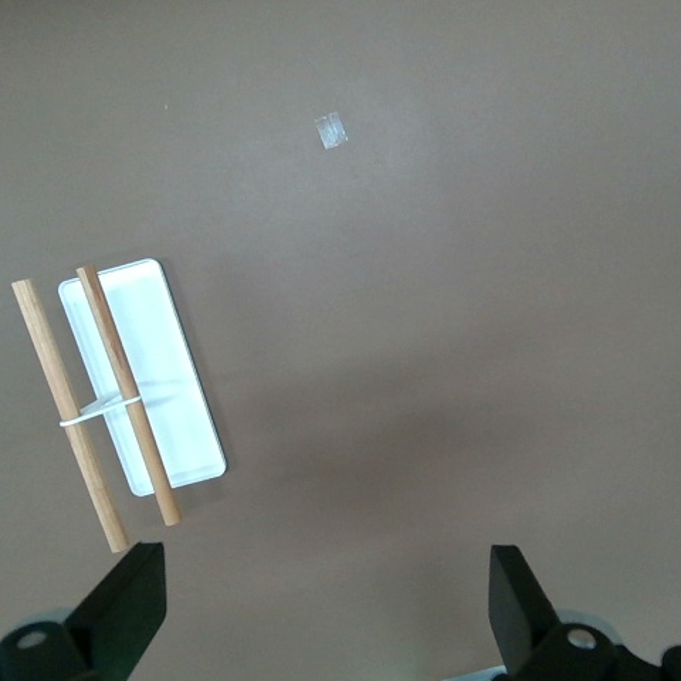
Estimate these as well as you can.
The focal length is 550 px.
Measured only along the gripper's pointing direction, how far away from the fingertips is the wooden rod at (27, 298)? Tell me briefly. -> 0.276 metres or so.
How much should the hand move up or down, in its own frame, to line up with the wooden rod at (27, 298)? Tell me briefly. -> Move the gripper 0.076 metres up.
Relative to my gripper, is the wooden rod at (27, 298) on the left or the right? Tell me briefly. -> Should be left.
